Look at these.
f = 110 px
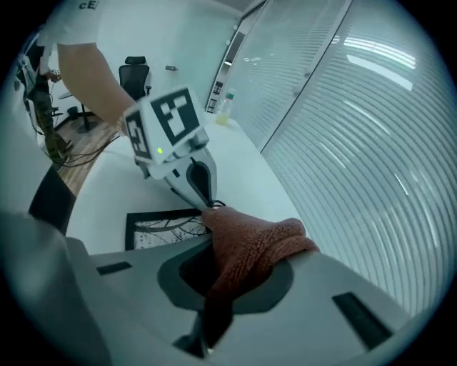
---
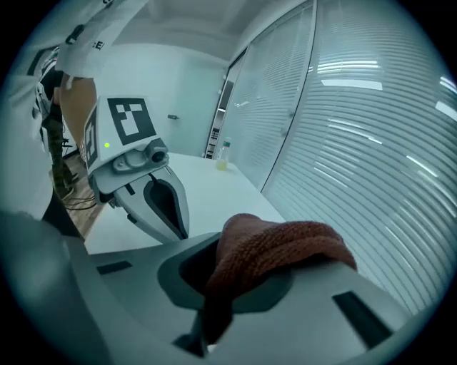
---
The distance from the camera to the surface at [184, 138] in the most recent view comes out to 208.1 cm.
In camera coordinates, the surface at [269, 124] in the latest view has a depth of 56.1 cm.
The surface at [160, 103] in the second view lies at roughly 158.5 cm from the camera.
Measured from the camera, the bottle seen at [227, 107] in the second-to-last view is 51.4 cm away.
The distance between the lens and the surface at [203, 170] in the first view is 18.7 cm.
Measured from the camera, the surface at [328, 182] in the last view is 29.0 cm away.
